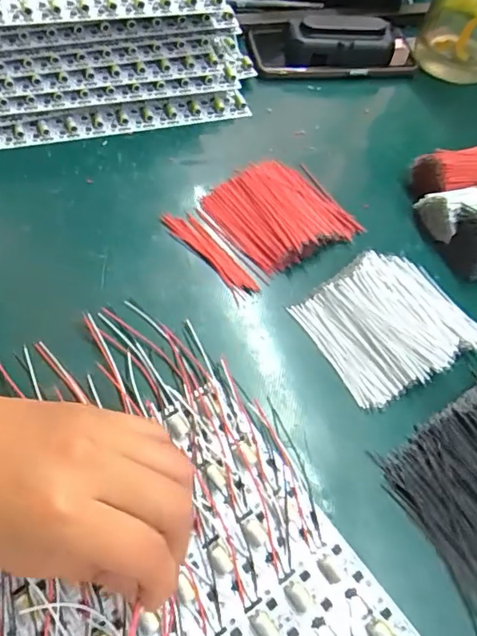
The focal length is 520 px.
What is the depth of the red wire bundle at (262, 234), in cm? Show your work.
Edges: (161, 217), (363, 231)
Physical size ~ 15.6 cm
Apparent size = sqrt((363 - 161)**2 + (231 - 217)**2) = 202 px
Depth = focal length * physical size / apparent size = 520 * 15.6 / 202 = 40.2 cm
